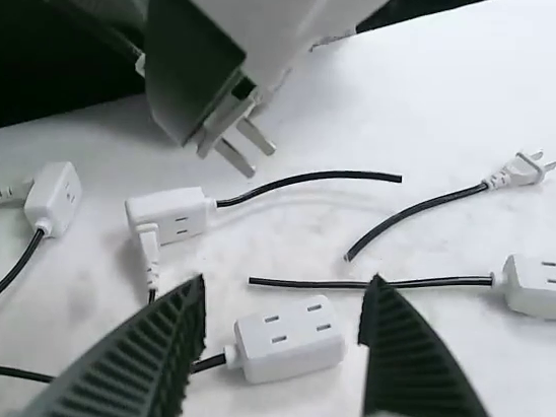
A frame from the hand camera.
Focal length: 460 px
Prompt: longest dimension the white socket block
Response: At its longest, the white socket block measures roughly 5.2 cm.

